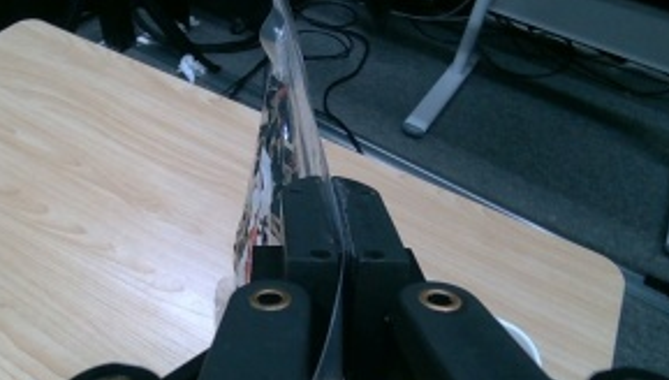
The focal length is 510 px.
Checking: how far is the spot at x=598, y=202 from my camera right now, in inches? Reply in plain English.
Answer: Measured from the camera, the spot at x=598, y=202 is 55.1 in away.
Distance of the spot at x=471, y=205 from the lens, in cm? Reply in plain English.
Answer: The depth of the spot at x=471, y=205 is 52.4 cm.
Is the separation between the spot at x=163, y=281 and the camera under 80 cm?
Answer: yes
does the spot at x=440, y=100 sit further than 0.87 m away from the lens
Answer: yes
